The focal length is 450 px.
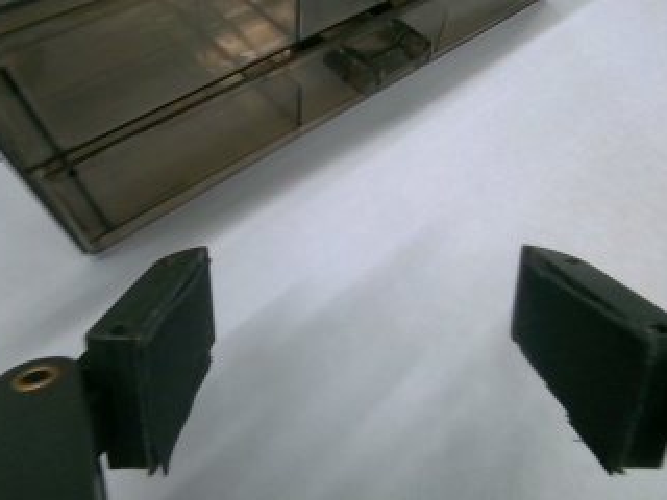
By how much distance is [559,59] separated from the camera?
20.0 centimetres

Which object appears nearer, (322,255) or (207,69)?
(207,69)

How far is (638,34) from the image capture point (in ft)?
0.705

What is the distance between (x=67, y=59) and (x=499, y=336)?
12.9 centimetres

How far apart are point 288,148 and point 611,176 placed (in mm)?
118

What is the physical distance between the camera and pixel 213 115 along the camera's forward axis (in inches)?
5.06

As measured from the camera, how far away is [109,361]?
0.061m

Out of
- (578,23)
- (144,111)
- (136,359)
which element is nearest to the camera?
(136,359)

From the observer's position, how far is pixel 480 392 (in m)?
0.125

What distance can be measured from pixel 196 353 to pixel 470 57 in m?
0.172

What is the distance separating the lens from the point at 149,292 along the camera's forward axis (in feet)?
0.246

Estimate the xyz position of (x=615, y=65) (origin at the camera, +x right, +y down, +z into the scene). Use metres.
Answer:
(0.123, -0.081, 0.202)

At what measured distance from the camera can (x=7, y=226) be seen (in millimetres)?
136

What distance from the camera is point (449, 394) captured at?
12.4 cm

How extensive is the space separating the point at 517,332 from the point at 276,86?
0.319 ft

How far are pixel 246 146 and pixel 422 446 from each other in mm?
104

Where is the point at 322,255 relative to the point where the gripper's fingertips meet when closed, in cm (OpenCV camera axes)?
(-0.9, -0.6, 2.7)

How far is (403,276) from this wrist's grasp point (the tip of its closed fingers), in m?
0.031

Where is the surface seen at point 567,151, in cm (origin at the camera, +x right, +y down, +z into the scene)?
(8.8, -3.7, 17.3)

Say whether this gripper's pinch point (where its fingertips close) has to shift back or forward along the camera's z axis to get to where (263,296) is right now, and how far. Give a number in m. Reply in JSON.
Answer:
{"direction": "forward", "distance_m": 0.018}

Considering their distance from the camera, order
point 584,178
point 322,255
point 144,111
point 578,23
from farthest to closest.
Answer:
1. point 578,23
2. point 584,178
3. point 322,255
4. point 144,111

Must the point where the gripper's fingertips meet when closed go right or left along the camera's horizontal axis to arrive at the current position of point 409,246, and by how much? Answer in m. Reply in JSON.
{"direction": "right", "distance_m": 0.019}

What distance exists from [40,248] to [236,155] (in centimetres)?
6.6

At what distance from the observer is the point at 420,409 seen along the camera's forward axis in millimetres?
121

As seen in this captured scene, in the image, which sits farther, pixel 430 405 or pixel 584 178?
pixel 584 178

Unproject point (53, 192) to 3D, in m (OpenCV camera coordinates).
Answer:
(-0.069, -0.014, 0.108)
